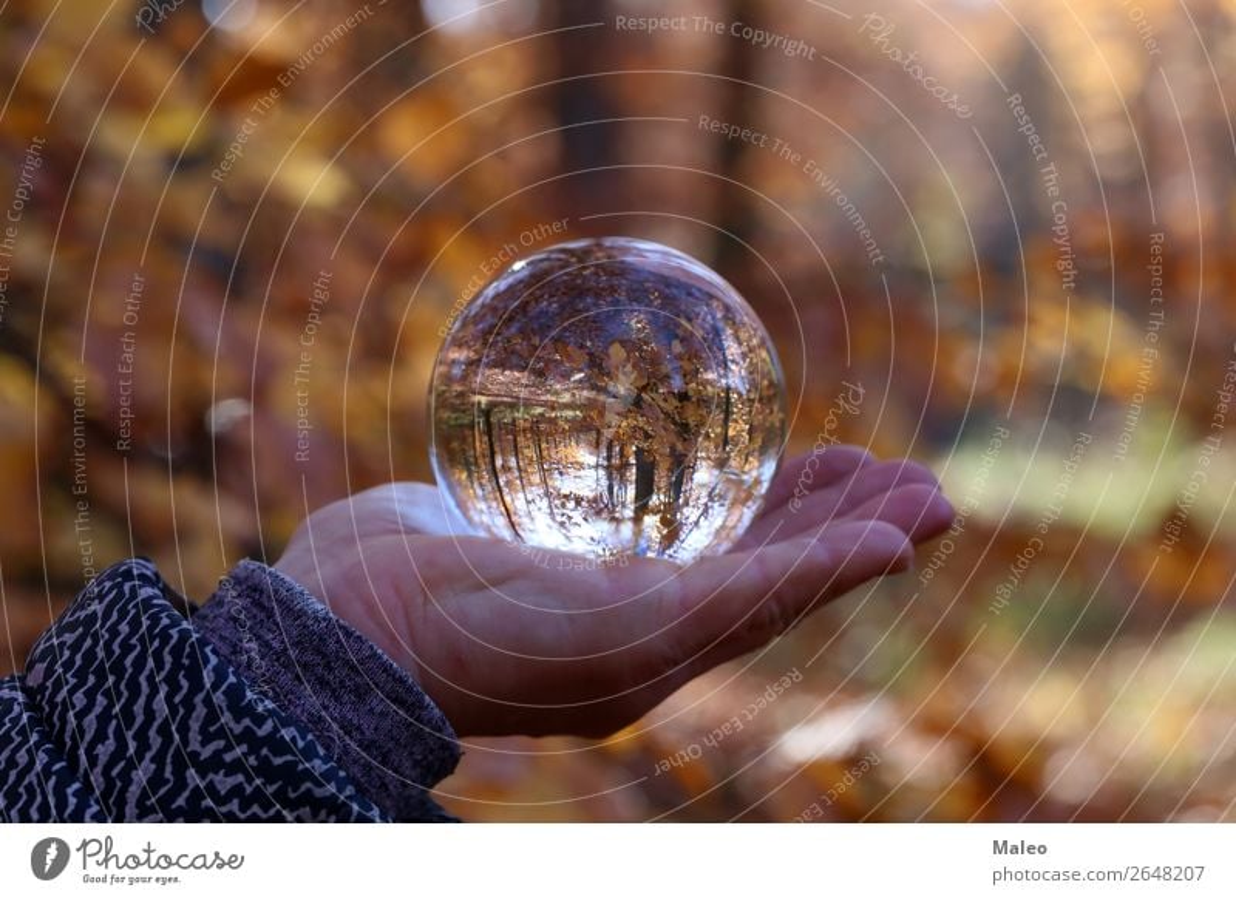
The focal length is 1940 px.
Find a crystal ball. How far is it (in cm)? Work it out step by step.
Position in the image: (609, 405)
Endpoints: (430, 390), (782, 417)
Span in the image = √((782 − 430)² + (417 − 390)²) = 353 px
Physical span ≈ 9.0 cm
Depth = focal length × physical span ÷ span in the image = 1940 × 9.0 ÷ 353 = 49.5 cm
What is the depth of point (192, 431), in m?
0.640
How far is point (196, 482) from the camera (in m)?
0.647
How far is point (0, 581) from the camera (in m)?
0.619
